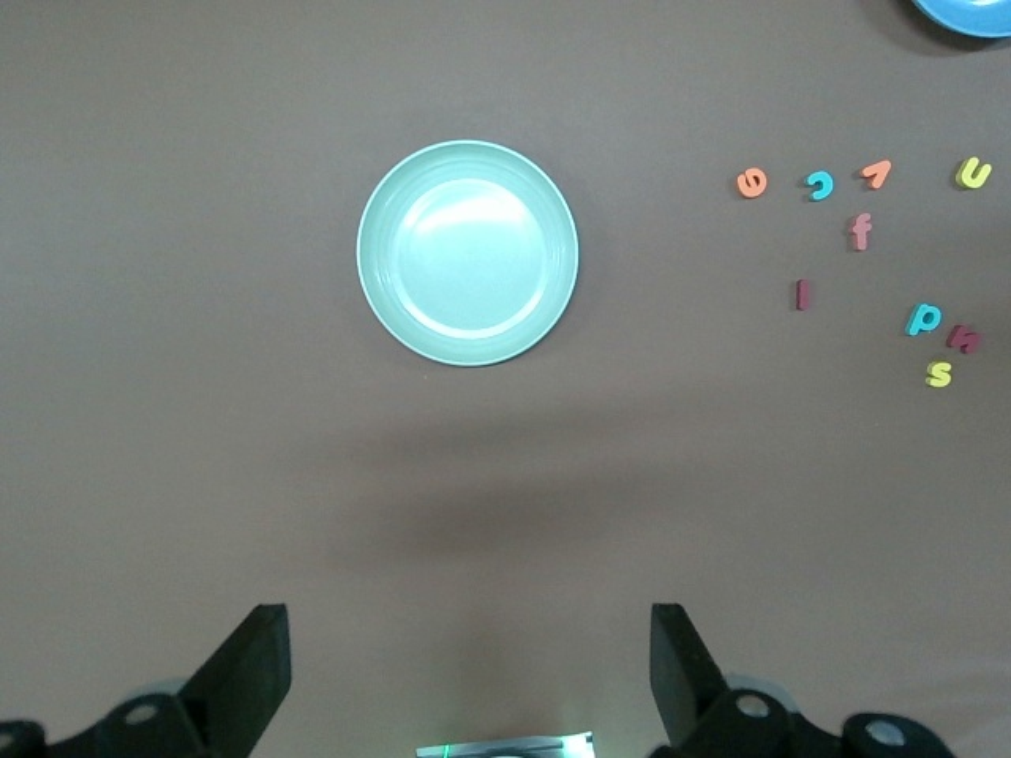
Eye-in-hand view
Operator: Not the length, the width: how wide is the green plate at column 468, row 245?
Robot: 0.20 metres
